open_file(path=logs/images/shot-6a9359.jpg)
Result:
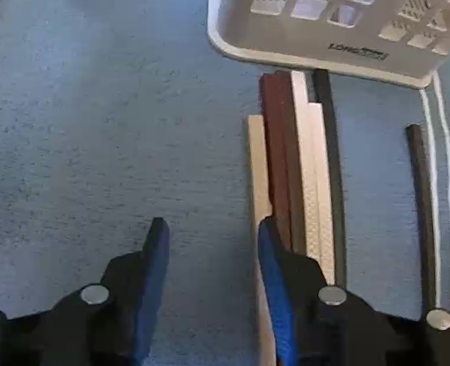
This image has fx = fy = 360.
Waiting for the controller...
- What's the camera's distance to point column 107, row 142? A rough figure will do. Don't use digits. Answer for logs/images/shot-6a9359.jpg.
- five inches
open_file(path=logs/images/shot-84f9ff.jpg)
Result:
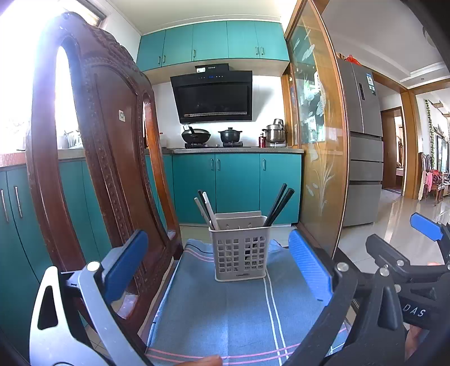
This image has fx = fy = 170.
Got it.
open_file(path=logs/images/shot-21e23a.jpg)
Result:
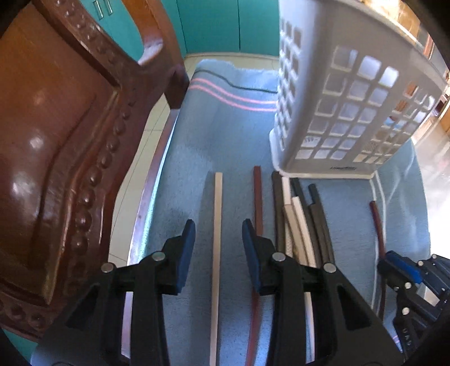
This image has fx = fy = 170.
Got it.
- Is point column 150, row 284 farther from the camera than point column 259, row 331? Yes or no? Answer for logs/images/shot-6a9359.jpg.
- no
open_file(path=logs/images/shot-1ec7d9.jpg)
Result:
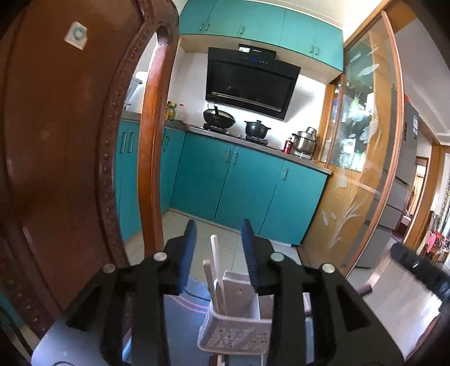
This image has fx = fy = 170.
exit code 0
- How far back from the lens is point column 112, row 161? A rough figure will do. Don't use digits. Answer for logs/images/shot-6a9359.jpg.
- five inches
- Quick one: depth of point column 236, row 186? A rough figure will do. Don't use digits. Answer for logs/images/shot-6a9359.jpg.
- six inches
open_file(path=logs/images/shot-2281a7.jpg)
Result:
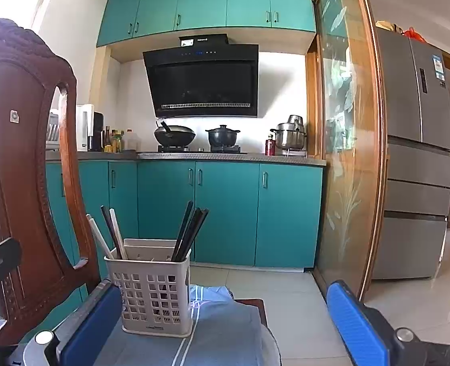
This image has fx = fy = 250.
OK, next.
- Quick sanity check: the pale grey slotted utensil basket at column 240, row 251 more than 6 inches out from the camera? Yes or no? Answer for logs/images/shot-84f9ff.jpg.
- yes
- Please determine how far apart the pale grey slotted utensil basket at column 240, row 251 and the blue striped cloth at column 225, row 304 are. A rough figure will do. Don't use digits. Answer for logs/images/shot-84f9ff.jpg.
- five inches
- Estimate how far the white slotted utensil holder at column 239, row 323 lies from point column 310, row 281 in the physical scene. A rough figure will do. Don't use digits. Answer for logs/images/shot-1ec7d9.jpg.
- six inches
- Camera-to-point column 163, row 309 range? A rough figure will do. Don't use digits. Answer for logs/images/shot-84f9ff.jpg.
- eleven inches
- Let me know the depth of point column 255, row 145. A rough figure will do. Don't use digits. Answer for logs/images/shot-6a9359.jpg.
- six inches
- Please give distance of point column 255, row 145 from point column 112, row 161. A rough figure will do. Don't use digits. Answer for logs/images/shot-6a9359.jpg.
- two inches
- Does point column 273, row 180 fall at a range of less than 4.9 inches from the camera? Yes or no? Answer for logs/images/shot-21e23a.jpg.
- no
